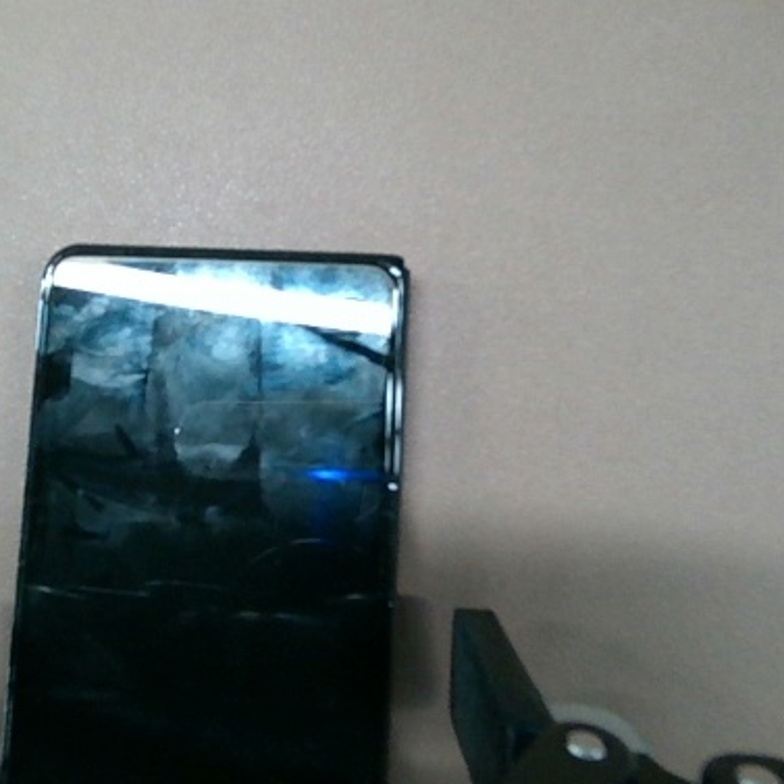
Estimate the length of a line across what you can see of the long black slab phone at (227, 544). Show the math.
Actual span ≈ 7.4 cm
Endpoints: (20, 534), (396, 553)
Span in pixels = √((396 - 20)² + (553 - 534)²) = 376 px
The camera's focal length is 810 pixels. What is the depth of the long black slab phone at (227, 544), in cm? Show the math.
Distance from the camera = focal length · actual span / span in pixels = 810 · 7.4 / 376 = 15.9 cm
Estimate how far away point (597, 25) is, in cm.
16.7
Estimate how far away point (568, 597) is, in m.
0.157
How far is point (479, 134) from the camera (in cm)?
16.7
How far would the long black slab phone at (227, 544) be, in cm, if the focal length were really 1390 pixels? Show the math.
Distance from the camera = focal length · actual span / span in pixels = 1390 · 7.4 / 376 = 27.4 cm
